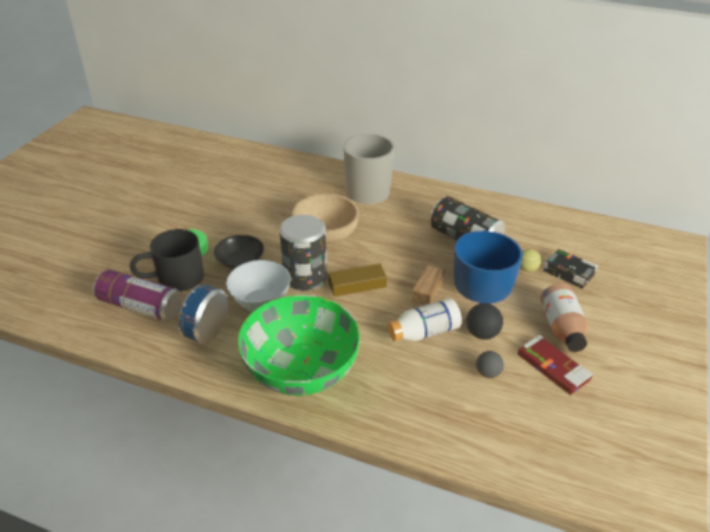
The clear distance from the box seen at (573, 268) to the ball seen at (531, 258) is 7 millimeters.
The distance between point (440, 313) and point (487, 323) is 71 millimeters.
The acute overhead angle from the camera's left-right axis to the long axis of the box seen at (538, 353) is 52°.
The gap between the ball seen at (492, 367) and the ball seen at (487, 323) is 32 millimeters.
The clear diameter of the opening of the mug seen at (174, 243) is 77 millimeters.
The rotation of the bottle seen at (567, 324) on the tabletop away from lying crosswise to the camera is 87°.
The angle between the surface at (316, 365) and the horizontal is 0°.
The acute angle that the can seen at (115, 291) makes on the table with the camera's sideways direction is 22°.
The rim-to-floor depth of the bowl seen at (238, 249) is 21 millimeters.
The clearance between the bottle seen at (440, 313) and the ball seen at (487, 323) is 7 millimeters.
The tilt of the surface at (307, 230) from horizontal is 1°.
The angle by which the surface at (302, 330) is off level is 47°.
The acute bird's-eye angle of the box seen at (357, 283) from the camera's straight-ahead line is 74°.
